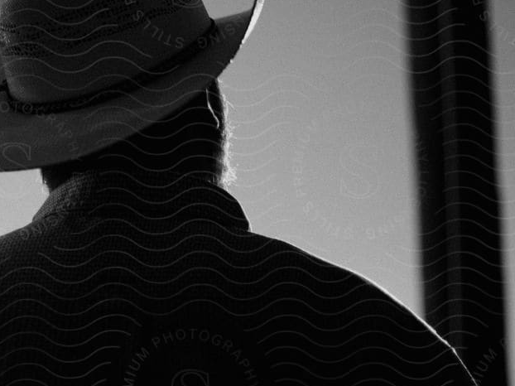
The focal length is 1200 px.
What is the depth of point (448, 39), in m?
1.120
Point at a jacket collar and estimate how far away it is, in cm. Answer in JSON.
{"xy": [140, 199], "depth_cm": 93.4}
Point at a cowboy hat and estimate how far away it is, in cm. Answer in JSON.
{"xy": [67, 52], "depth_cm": 103.5}
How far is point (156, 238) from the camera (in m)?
0.906
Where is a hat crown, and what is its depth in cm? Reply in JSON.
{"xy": [93, 11], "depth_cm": 104.1}
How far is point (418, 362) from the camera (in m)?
0.858
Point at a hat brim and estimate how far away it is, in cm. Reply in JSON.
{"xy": [40, 132], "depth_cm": 100.8}
